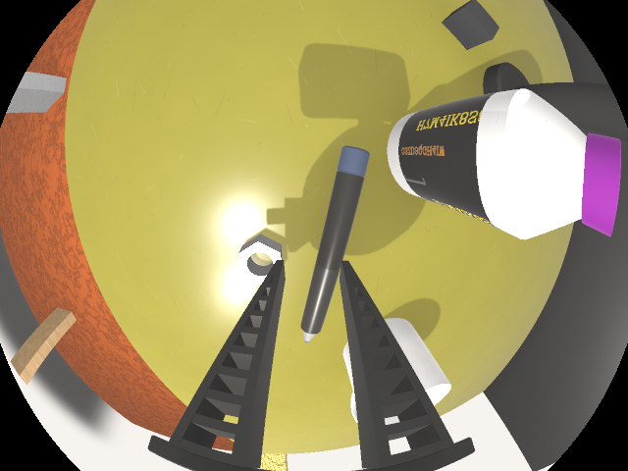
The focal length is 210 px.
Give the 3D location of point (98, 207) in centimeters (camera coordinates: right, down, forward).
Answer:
(-17.8, -2.3, 10.2)

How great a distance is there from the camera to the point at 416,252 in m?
0.147

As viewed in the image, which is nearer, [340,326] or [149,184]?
[149,184]

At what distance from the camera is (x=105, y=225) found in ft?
0.355

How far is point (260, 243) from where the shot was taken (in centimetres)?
11.5

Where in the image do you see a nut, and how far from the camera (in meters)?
[251, 265], 0.127 meters

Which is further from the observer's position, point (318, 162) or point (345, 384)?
point (345, 384)

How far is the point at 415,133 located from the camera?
0.282 ft

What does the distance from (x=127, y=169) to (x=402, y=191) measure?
0.643 ft

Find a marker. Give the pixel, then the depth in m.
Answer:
[335,236], 0.117 m

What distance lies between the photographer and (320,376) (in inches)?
7.47

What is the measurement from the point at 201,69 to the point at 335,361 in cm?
26.7

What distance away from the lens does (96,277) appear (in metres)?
0.121

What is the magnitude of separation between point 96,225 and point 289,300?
0.601ft

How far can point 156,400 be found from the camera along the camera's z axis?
51.29 inches

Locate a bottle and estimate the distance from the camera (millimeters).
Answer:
(502, 165), 41 millimeters

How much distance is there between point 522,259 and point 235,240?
34.3 centimetres

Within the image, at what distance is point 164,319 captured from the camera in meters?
0.144

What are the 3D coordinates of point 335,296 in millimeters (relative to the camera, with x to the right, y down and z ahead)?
(16, 46, 151)
